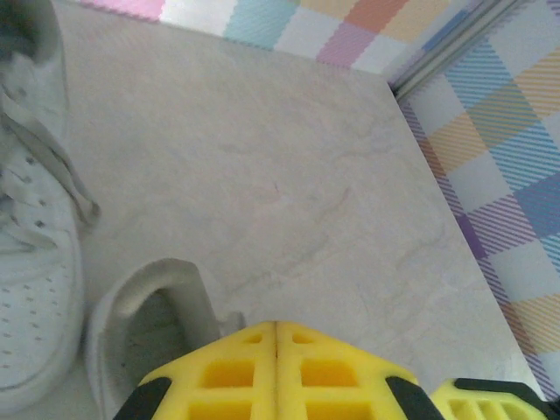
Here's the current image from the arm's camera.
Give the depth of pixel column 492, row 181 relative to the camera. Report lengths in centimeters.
Approximately 61.9 centimeters
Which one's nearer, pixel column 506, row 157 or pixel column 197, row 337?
Pixel column 197, row 337
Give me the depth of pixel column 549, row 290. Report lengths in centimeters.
Approximately 56.1 centimeters
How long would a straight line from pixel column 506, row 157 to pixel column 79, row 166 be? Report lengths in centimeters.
Approximately 65.4 centimeters
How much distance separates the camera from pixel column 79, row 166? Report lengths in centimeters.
Approximately 30.1 centimeters
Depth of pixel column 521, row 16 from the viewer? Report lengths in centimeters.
Approximately 56.7 centimeters
